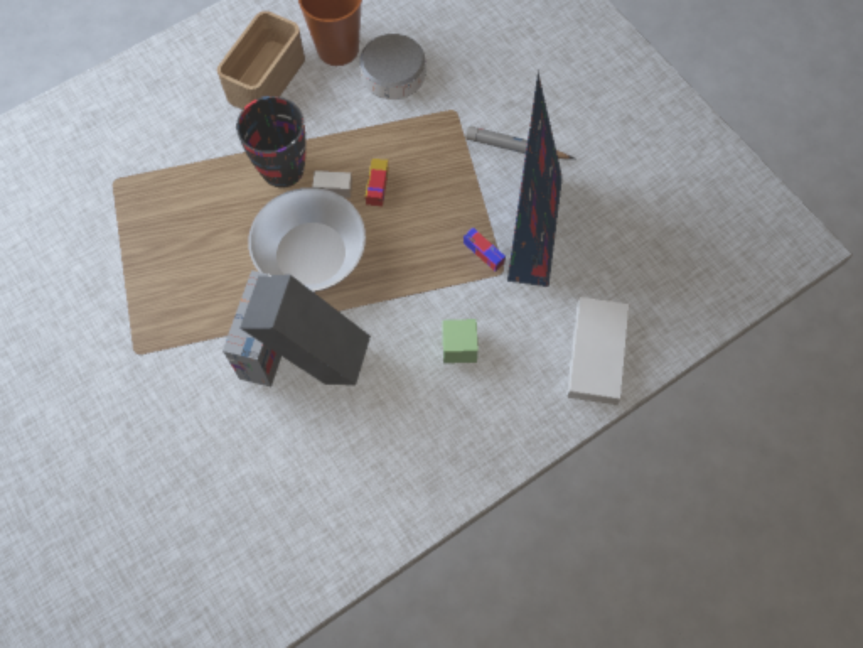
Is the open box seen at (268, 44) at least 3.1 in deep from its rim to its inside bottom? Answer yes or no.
no
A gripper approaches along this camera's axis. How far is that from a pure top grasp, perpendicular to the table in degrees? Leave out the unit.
23
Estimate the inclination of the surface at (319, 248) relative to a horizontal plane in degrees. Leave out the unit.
0
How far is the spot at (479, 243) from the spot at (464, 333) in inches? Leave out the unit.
4.9
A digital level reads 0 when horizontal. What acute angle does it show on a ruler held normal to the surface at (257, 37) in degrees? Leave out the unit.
1
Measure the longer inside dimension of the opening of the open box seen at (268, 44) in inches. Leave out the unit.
4.2
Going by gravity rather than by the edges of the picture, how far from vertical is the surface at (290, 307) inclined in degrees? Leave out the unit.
33
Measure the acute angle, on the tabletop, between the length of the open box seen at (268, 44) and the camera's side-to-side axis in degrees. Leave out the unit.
62
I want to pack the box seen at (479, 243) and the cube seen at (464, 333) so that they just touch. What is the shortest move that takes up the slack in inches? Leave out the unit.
3.2
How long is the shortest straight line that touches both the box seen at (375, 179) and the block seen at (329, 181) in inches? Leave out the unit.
0.8
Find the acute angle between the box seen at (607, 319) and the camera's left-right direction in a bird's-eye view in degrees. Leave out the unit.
81
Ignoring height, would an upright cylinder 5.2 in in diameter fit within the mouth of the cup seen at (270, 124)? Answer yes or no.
no
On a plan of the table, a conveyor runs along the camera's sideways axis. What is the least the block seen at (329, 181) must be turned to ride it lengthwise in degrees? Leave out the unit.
4
